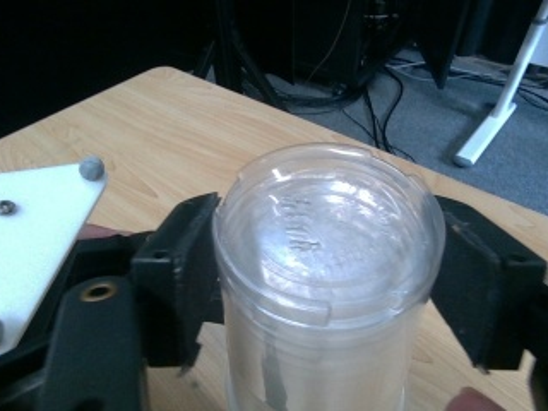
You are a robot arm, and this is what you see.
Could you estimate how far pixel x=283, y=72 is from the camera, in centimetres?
163.8 cm
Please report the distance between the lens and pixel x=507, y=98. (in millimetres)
1420 mm
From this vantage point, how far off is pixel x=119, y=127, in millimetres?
455 mm
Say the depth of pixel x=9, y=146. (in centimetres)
43.4 cm
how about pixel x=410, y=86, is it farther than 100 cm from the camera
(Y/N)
Y
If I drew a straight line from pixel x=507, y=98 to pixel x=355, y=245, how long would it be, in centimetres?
166.0 cm
